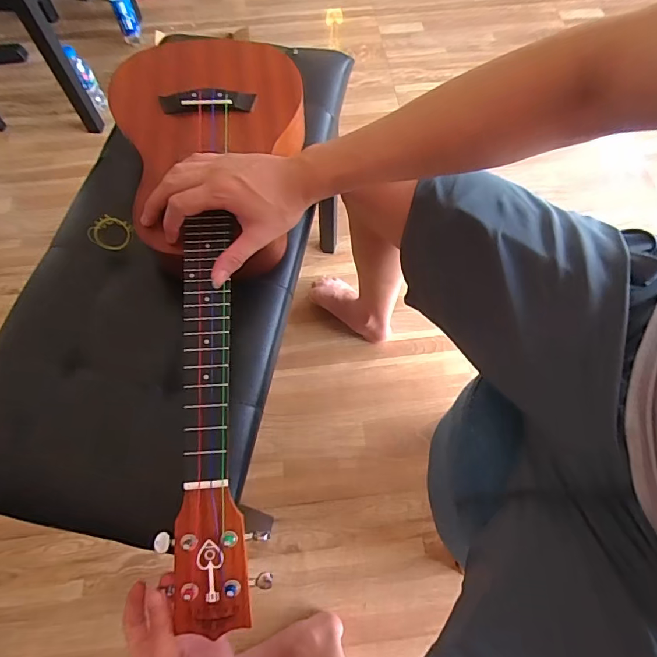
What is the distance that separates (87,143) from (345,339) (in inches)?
40.72

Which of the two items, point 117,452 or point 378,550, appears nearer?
point 117,452

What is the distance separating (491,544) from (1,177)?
1.642 metres

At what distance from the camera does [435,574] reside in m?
0.778

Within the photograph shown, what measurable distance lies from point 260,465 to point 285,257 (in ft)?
1.715

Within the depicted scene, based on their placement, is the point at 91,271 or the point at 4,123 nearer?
the point at 91,271

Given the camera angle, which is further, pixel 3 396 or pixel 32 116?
pixel 32 116

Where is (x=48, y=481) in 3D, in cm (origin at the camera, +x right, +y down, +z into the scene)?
(-25.8, 14.1, 40.5)

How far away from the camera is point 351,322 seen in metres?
0.955

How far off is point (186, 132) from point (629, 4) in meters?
2.076

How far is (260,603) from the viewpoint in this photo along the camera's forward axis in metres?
0.762

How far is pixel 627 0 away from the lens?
1672 millimetres

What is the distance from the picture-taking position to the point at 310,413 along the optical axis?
91.5 centimetres

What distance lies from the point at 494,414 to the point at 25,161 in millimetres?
1553

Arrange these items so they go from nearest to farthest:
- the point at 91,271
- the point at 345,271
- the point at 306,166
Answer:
the point at 306,166 < the point at 91,271 < the point at 345,271

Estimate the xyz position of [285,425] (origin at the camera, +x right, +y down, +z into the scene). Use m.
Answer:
(-0.088, 0.200, 0.907)

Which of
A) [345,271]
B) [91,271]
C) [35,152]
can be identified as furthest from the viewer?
[35,152]

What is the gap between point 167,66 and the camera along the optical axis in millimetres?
485

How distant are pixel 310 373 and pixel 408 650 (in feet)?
1.718

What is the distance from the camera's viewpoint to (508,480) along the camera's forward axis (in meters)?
0.434

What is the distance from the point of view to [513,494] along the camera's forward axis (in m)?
0.422

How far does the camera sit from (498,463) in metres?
0.452

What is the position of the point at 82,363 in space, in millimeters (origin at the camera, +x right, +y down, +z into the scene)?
(-256, 37, 458)
